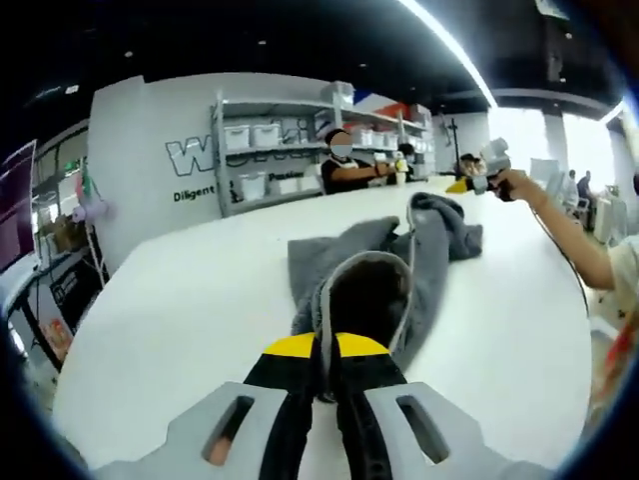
Operator: Depth comparison between point (456, 102) and point (300, 114): which is farther? Tell me briefly.
Robot: point (456, 102)
Operator: Depth comparison between point (237, 241) and point (502, 261): which is farther? Tell me briefly.
Robot: point (237, 241)
Operator: Depth comparison between point (368, 228) and point (286, 162): which is farther? Tell me briefly.
Robot: point (286, 162)
